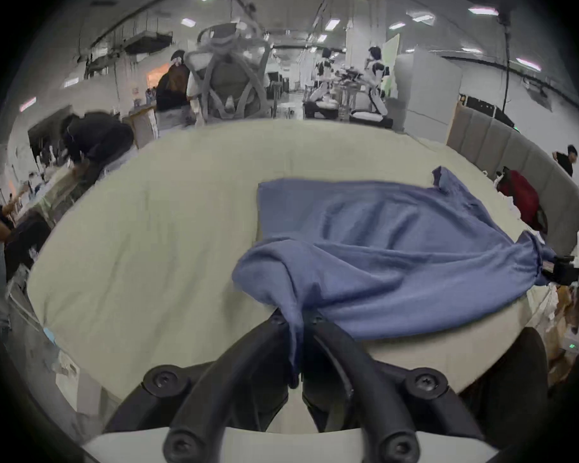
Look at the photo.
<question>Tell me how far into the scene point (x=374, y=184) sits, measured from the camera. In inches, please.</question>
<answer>14.2 in</answer>
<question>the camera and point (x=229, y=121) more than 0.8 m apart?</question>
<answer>yep</answer>
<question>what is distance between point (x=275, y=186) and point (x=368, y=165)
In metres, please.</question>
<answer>0.291 m</answer>
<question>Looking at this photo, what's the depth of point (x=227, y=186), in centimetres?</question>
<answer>36.5 cm</answer>
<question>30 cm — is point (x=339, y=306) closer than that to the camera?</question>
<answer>yep</answer>
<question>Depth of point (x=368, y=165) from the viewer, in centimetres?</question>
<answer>45.9 cm</answer>
